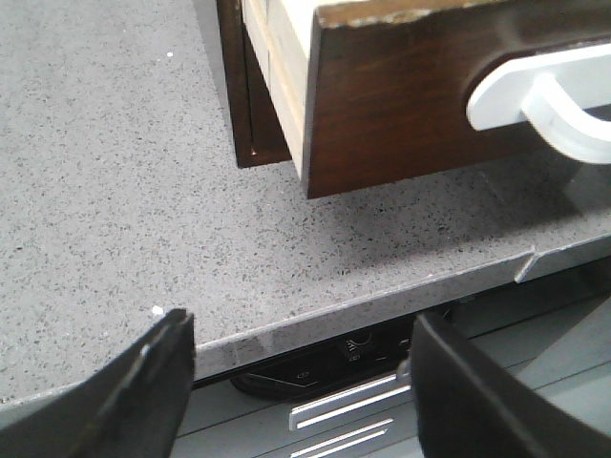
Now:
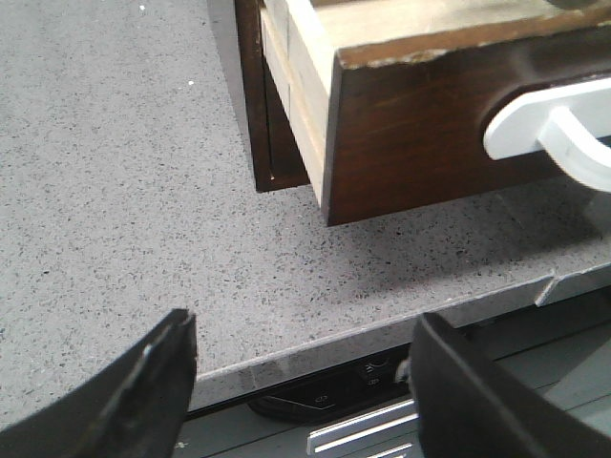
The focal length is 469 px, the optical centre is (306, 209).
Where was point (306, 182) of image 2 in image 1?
[288, 158]
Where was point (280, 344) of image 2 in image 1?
[260, 321]
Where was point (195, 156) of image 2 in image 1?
[174, 130]
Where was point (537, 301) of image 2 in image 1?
[517, 278]
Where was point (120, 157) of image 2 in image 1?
[96, 131]
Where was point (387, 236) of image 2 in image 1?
[369, 212]
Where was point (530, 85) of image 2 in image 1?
[515, 52]
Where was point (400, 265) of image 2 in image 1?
[382, 242]
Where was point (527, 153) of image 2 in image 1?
[511, 124]
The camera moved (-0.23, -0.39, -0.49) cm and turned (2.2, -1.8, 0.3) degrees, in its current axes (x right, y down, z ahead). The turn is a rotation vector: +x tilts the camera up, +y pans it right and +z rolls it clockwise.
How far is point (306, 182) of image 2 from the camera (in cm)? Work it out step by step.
In image 1: (288, 158)
Lens distortion: small
Without the rotation = (288, 158) rotated by (-2.2, 1.8, -0.3) degrees = (303, 176)
Shift in y = 176 - 182 = -6 px, too small to triangulate
Depth by eye: about 35.3 cm
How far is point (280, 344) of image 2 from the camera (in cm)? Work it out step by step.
In image 1: (260, 321)
Lens distortion: small
Without the rotation = (260, 321) rotated by (-2.2, 1.8, -0.3) degrees = (275, 340)
Shift in x = 275 - 280 = -5 px, too small to triangulate
Depth by eye: about 27.8 cm
